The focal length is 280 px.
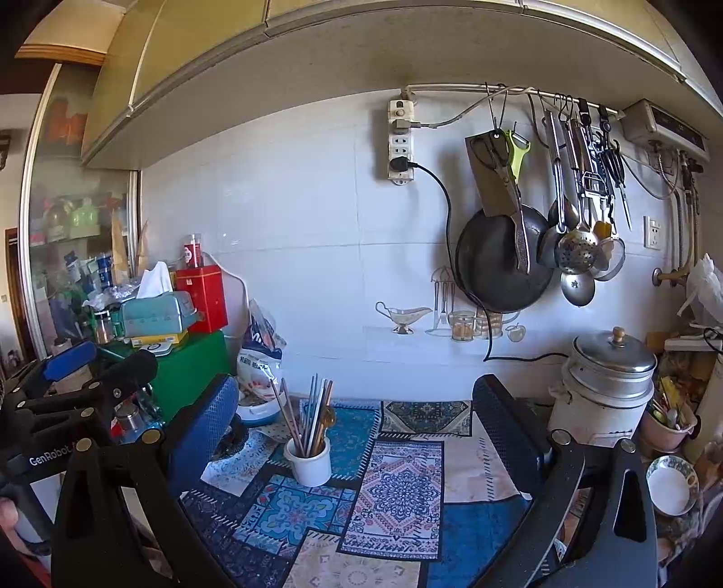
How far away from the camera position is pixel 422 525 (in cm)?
37.1

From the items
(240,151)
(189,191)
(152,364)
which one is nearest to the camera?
(152,364)

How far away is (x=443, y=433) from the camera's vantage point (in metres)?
0.63

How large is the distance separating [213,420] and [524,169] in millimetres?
685

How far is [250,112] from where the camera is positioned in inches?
22.92

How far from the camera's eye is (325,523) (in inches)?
15.34

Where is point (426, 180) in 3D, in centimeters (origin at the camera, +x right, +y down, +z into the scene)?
(16.3, -26.4, 56.8)

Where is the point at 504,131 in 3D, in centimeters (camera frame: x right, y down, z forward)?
(29.6, -32.9, 41.8)

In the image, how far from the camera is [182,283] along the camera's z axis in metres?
0.71

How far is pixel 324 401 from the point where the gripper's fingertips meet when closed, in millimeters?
467

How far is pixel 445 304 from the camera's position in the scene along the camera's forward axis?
622mm

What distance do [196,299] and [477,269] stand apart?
723 mm

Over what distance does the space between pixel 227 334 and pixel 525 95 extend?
3.485ft

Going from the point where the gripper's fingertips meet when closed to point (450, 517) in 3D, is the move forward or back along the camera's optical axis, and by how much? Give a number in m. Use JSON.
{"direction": "forward", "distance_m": 0.249}

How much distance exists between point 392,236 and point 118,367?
0.59m

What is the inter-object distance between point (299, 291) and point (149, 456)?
0.67 m

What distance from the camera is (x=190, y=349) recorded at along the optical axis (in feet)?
2.05

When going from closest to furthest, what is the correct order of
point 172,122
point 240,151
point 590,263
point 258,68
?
point 258,68 < point 590,263 < point 172,122 < point 240,151

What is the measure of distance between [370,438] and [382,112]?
79.8 centimetres

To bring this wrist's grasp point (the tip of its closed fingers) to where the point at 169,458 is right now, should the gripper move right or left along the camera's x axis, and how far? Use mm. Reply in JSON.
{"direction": "left", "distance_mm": 56}

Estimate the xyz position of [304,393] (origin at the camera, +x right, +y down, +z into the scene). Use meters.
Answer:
(-0.146, 0.280, 0.784)

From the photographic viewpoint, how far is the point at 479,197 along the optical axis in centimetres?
54.2

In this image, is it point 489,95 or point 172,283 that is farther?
point 172,283

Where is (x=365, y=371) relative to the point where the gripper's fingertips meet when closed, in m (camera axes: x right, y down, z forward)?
(0.029, 0.153, 0.586)

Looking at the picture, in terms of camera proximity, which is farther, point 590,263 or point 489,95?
point 590,263

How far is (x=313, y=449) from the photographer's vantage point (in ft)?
1.70

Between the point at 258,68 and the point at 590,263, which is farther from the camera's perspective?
the point at 590,263
